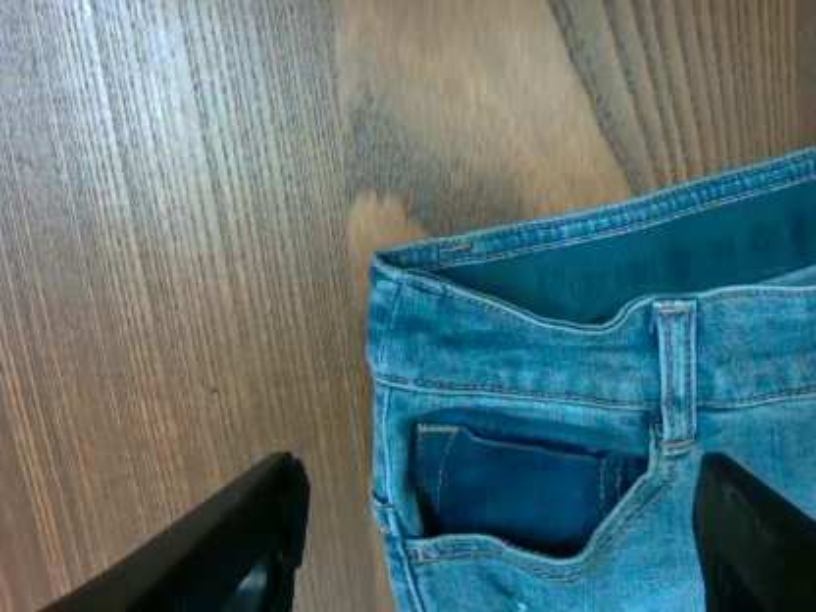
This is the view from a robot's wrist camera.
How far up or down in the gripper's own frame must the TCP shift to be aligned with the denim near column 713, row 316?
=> down: 3.5 centimetres
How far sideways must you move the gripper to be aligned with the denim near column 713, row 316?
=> right: 6.8 centimetres
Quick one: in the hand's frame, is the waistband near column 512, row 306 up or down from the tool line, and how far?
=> down: 3.2 centimetres
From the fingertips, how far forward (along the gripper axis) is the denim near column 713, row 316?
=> 10.6 centimetres
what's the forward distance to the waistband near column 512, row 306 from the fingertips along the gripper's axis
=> 10.8 centimetres
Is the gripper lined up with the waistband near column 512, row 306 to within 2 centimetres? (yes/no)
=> no
